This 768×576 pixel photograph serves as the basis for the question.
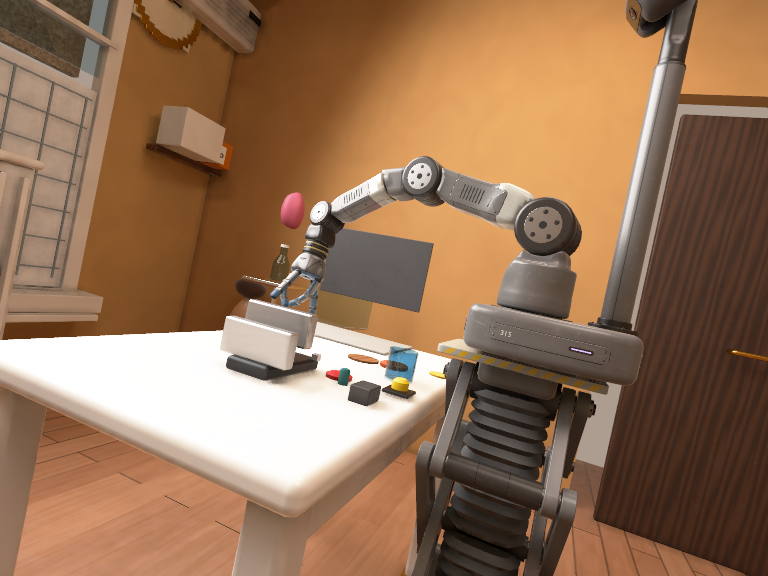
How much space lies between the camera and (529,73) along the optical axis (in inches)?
103.63

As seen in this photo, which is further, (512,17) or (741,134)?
(512,17)

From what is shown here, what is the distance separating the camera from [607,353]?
26.66 inches

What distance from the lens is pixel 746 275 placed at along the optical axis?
2169 millimetres

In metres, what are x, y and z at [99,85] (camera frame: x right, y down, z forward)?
(-1.603, -1.141, 2.501)

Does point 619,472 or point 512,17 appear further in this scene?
point 512,17

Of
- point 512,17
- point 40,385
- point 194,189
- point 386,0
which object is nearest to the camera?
point 40,385

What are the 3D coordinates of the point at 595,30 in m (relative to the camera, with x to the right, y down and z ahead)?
(1.198, -1.459, 2.515)

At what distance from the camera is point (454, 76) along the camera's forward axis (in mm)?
2796

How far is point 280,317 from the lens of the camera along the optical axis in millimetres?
910

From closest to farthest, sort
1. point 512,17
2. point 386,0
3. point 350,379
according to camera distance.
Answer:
point 350,379 < point 512,17 < point 386,0

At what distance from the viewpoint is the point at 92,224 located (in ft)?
8.83

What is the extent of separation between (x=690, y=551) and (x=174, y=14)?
425.3 centimetres

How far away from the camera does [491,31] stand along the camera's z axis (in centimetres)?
272.9

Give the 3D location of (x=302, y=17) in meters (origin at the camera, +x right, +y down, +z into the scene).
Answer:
(-0.594, -1.971, 3.235)

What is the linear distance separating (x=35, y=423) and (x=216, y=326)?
8.762 ft

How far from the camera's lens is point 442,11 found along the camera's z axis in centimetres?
285.1

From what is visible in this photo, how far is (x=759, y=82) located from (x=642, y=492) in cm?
215.1

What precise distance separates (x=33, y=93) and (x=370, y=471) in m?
2.60

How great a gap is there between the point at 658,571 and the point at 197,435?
2.29 metres

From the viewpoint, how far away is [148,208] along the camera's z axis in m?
3.02

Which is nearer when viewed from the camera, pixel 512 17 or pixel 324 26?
pixel 512 17

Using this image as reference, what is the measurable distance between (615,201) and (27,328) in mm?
3325
